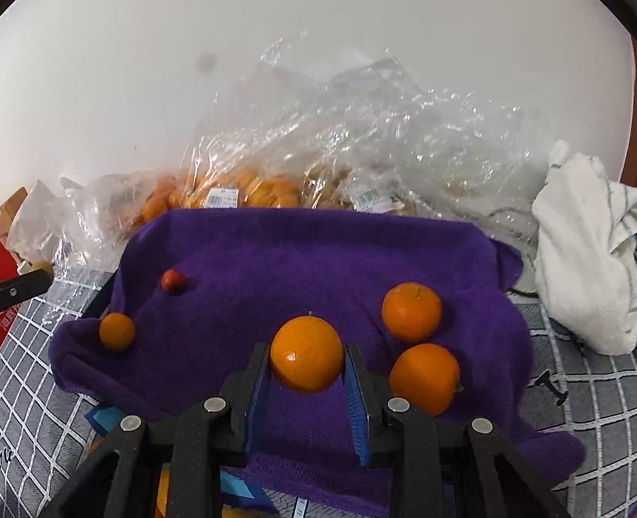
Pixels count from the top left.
Q: Pixel (329, 436) or pixel (273, 119), farther from camera?
A: pixel (273, 119)
Q: which is nearer, pixel (234, 259) or pixel (411, 291)
A: pixel (411, 291)
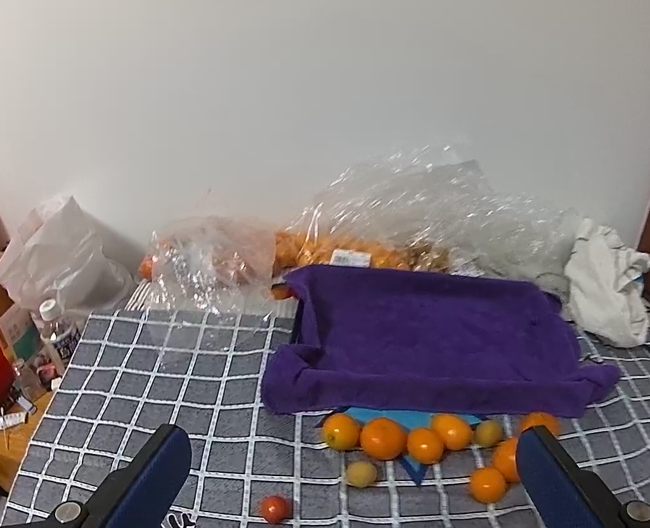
Q: Pixel (96, 154) or pixel (418, 417), farther from camera?
A: pixel (96, 154)
Q: which is nearer, pixel (351, 38) or pixel (326, 382)
A: pixel (326, 382)
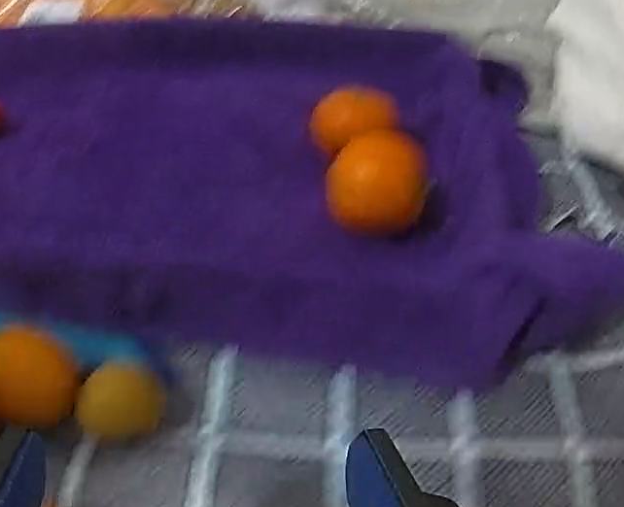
Q: Pixel (258, 112) or pixel (140, 412), farther from camera?
A: pixel (258, 112)
Q: which is nearer, pixel (499, 76) or pixel (341, 366)
A: pixel (341, 366)
